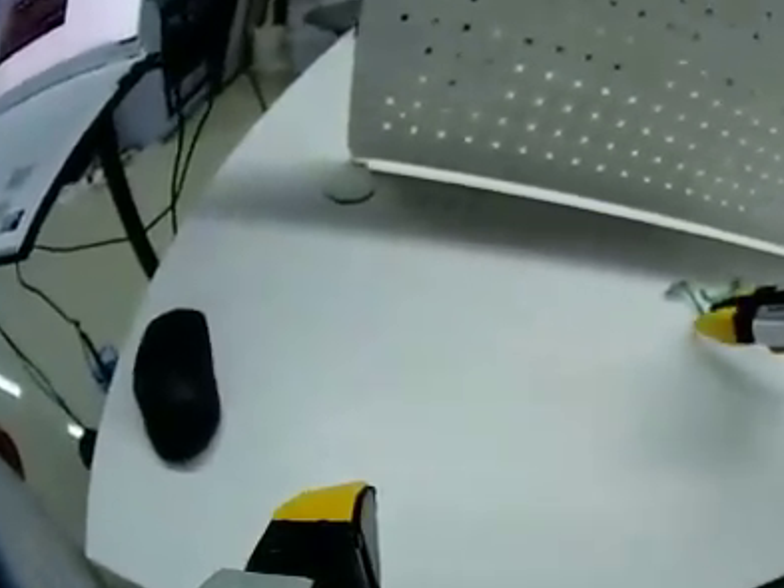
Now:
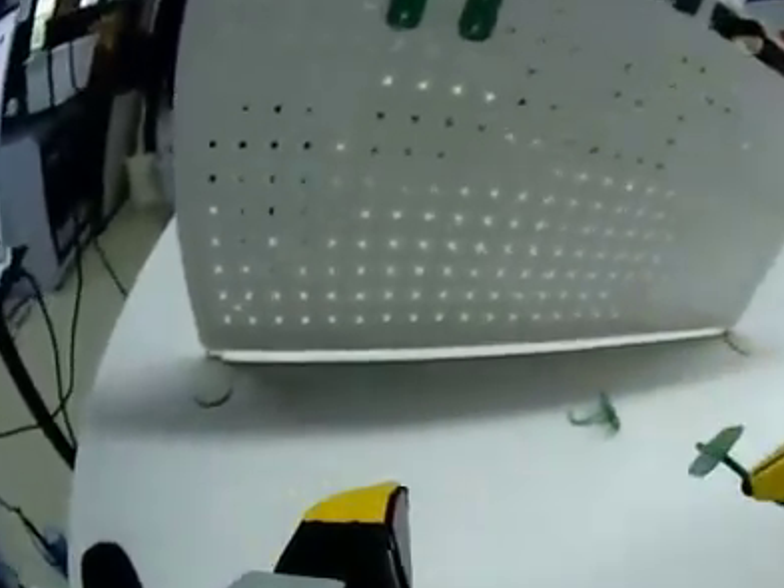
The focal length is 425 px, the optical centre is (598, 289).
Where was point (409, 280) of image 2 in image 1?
[582, 124]
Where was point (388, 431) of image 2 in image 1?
[526, 261]
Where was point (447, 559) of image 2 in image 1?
[561, 389]
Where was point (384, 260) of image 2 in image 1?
[563, 99]
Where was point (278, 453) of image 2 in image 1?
[408, 258]
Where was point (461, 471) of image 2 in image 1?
[592, 312]
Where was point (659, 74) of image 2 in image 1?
out of view
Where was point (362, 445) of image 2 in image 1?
[498, 267]
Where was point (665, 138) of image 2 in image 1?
out of view
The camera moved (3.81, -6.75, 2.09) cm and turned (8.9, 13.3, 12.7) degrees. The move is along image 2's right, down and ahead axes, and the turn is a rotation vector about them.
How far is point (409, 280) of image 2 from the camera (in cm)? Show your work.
In image 1: (582, 124)
Lens distortion: too large to triangulate
Depth ≈ 34.1 cm
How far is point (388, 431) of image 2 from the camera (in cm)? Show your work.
In image 1: (526, 261)
Lens distortion: too large to triangulate
Depth ≈ 31.2 cm
